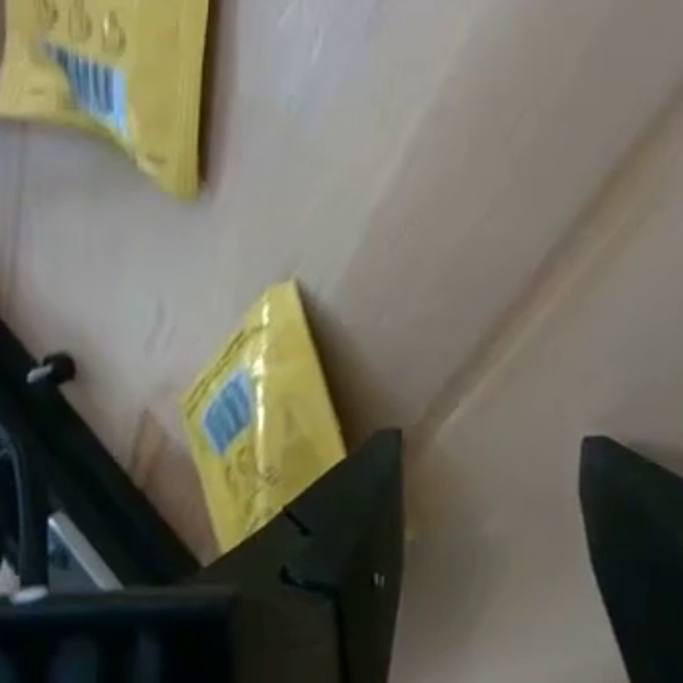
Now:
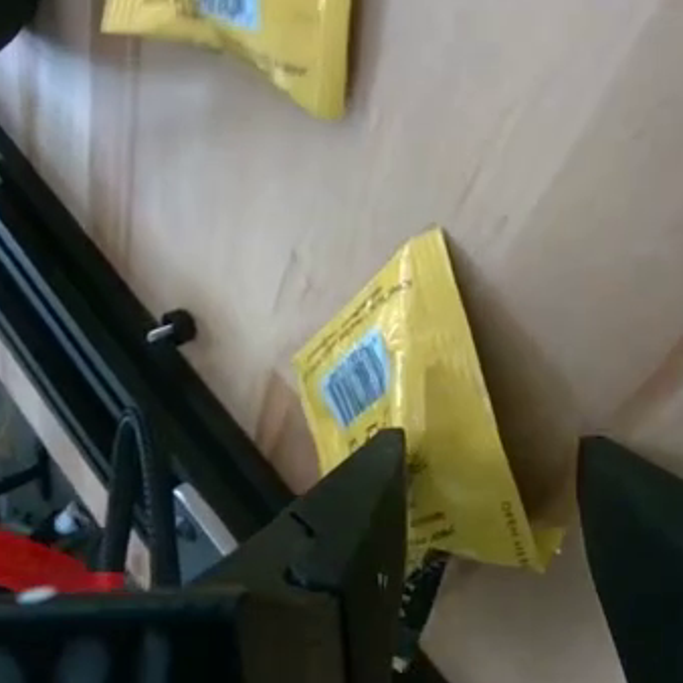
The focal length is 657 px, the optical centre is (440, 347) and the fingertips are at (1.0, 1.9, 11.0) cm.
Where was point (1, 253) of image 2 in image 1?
out of view
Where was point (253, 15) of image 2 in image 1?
[121, 113]
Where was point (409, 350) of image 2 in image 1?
[267, 381]
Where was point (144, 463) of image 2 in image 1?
[20, 494]
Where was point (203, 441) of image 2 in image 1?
[77, 473]
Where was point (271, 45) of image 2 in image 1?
[137, 141]
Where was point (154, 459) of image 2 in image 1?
[30, 490]
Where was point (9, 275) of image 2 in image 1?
out of view
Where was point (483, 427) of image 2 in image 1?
[329, 441]
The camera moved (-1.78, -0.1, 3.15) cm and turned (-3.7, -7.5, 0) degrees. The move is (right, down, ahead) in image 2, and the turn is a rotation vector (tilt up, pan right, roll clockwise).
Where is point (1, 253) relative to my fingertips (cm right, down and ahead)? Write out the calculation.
In image 1: out of view, so can't triangulate
Estimated depth ≈ 22.3 cm
Right of the camera ≈ -15.1 cm
Down from the camera ≈ -3.2 cm
Offset = (right, down, depth) − fingertips = (-15.1, -3.2, 22.3) − (1.0, 1.9, 11.0) = (-16.1, -5.1, 11.3) cm
Is that point where the fingertips would close? no
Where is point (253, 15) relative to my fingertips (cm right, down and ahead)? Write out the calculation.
In image 1: (121, 113)
Lens distortion: small
Without the rotation = (121, 113) rotated by (3.7, 7.5, 0) degrees = (215, 78)
Shift in y = 78 − 15 = 63 px
Pixels from centre = 78 − 347 = -269 px
Depth = (focal length × move down − pixels from centre × move ahead) ÷ shift = (657 × (-0.1) − (-269) × 3.15) ÷ 63 = (-65.7 − (-847.35)) ÷ 63 = 781.65 ÷ 63 = 12.4 cm
Right of the camera = (x − centre x) × depth ÷ focal length = (253 − 440) × 12.4 ÷ 657 = -3.5 cm
Down from the camera = (y − centre y) × depth ÷ focal length = (15 − 347) × 12.4 ÷ 657 = -6.3 cm
Offset = (right, down, depth) − fingertips = (-3.5, -6.3, 12.4) − (1.0, 1.9, 11.0) = (-4.5, -8.2, 1.4) cm
Is that point where the fingertips would close? no
